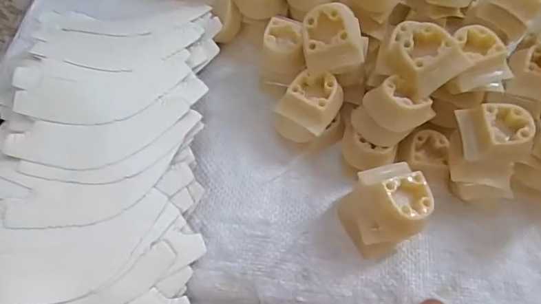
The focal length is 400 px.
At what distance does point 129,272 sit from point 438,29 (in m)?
0.245

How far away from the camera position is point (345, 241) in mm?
274

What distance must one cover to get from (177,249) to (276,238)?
6.5 centimetres

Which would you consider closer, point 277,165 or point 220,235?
point 220,235

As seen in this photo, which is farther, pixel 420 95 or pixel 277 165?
pixel 277 165

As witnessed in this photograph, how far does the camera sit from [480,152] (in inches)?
9.97

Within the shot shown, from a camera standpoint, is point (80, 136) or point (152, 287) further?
point (80, 136)

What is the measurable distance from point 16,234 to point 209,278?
4.66 inches

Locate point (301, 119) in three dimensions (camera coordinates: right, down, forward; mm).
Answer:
(21, -23, 278)

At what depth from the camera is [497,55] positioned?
10.38 inches

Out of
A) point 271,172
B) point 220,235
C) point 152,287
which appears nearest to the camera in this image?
point 152,287

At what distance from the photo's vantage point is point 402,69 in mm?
275

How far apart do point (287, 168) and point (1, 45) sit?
0.262m

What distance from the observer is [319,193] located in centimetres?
28.9

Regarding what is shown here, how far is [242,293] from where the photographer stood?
25.2 cm

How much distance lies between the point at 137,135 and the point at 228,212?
80 mm

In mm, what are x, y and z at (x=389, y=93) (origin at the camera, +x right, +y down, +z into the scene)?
(78, -38, 260)

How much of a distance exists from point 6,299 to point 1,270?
0.017 m

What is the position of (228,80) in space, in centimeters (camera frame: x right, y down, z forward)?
(-3.5, -5.9, 33.2)

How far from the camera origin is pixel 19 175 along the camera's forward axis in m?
0.257

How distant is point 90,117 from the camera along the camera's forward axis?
0.886ft

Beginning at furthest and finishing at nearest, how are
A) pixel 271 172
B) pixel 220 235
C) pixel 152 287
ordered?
pixel 271 172 → pixel 220 235 → pixel 152 287

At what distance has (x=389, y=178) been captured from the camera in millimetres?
251
